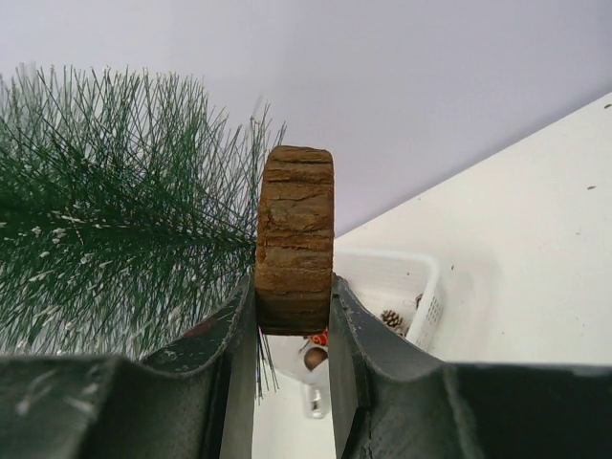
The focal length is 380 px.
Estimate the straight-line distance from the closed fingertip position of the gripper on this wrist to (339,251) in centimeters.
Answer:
60.1

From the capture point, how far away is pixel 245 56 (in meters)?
0.657

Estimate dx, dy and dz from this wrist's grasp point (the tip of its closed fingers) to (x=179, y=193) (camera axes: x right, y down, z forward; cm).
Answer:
(-5.1, -3.7, 1.1)

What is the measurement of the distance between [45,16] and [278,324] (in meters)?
0.762

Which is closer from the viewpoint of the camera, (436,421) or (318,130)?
(436,421)

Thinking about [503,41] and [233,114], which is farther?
[233,114]

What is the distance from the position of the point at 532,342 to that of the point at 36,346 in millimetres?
564

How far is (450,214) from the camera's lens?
0.741 meters

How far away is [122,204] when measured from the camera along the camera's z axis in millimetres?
159

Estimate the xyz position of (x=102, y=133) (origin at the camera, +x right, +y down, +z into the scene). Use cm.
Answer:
(-8.5, -4.1, 15.5)

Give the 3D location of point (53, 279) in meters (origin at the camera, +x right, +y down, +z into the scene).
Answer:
(-0.107, 0.020, 0.156)

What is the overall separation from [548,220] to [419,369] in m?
0.651

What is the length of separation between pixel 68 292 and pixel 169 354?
112mm

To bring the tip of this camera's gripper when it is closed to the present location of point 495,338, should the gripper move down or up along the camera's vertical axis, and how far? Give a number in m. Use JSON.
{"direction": "down", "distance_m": 0.135}

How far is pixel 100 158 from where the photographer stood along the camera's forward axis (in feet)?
0.510

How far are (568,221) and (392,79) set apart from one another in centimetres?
37.3

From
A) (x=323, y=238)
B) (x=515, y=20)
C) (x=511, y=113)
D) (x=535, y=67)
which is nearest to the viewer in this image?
(x=323, y=238)

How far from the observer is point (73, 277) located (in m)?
0.158

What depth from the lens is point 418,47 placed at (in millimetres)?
630

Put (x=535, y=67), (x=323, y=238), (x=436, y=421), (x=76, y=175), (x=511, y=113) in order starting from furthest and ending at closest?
(x=511, y=113) → (x=535, y=67) → (x=76, y=175) → (x=323, y=238) → (x=436, y=421)

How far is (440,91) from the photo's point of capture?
68.2cm

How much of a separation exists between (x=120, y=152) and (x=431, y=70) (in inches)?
25.06

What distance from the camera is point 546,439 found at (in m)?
0.030

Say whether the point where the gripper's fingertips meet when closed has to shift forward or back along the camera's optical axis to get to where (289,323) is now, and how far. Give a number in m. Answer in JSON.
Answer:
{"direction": "back", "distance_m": 0.019}

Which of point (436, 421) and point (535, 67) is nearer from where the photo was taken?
point (436, 421)

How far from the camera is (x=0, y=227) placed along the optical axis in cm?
15.3

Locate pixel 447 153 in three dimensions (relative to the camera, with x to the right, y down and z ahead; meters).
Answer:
(0.292, -0.164, 0.773)
